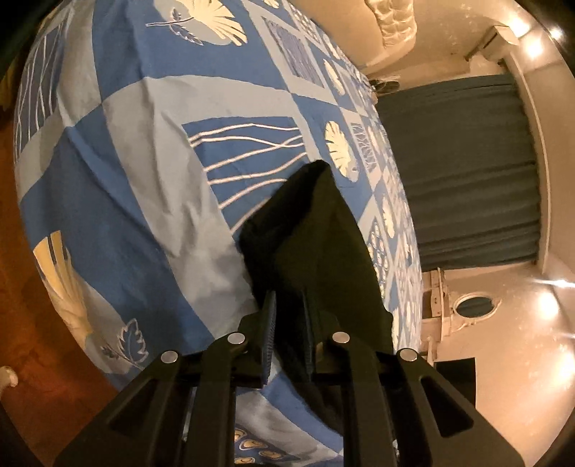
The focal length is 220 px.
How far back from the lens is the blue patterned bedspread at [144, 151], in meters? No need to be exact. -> 0.09
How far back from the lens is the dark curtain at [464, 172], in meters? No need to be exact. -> 2.06
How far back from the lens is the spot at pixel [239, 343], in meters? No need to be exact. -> 0.07
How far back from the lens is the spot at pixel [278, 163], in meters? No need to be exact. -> 0.18
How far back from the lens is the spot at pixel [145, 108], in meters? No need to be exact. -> 0.09
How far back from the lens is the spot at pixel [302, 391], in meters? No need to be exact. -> 0.16
